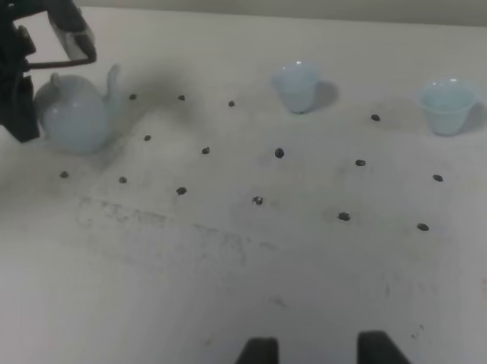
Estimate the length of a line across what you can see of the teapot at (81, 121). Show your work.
Actual size ~ 8.4 cm
Edge pixels: (75, 75), (86, 153)
Apparent size = sqrt((86 - 75)**2 + (153 - 75)**2) = 79 px
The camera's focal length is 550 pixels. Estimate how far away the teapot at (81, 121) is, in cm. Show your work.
Depth = focal length * actual size / apparent size = 550 * 8.4 / 79 = 58.5 cm
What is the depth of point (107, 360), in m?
0.10
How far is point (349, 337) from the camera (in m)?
0.42
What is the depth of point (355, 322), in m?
0.42
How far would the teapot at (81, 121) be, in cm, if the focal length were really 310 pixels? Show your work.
Depth = focal length * actual size / apparent size = 310 * 8.4 / 79 = 33.0 cm
